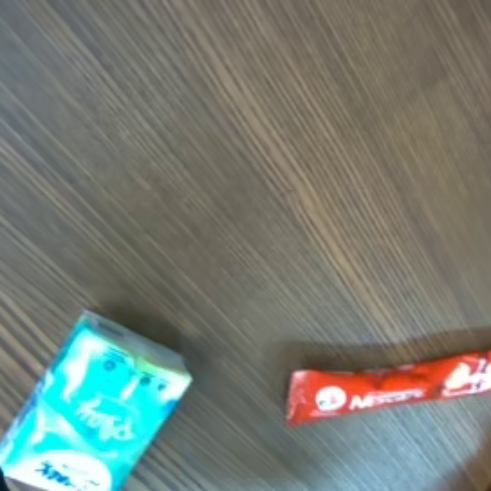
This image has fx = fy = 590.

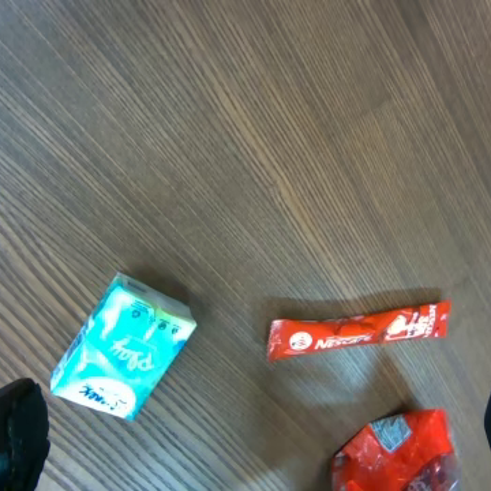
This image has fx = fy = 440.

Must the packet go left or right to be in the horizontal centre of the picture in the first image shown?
right
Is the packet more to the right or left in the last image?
left
